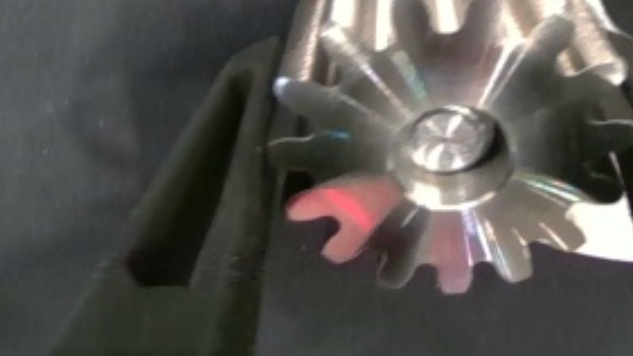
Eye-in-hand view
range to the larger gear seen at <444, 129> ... 98 mm
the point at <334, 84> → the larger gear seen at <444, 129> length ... 16 mm
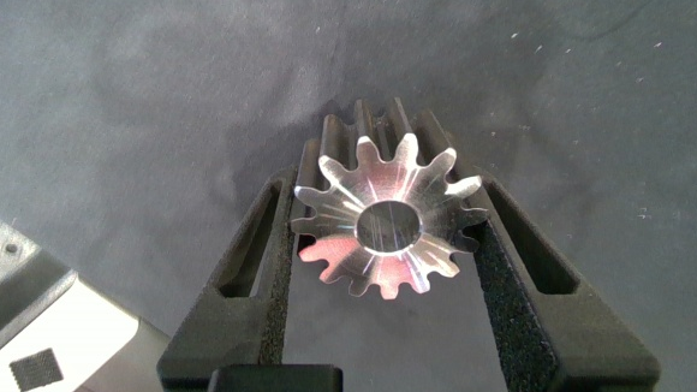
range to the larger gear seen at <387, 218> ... 100 mm
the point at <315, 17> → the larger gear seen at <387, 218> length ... 69 mm
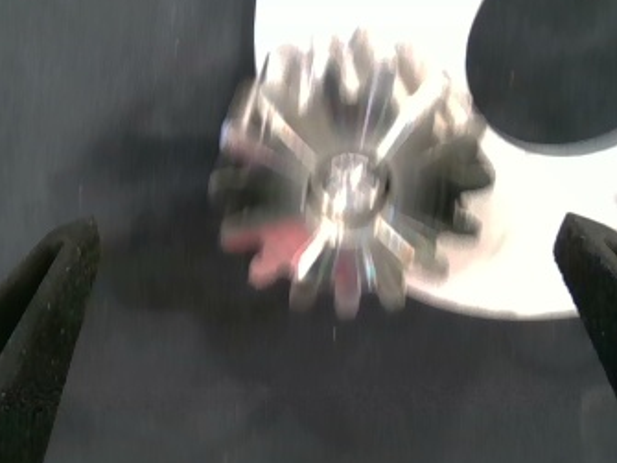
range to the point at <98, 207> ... 154 mm
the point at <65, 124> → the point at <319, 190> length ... 72 mm
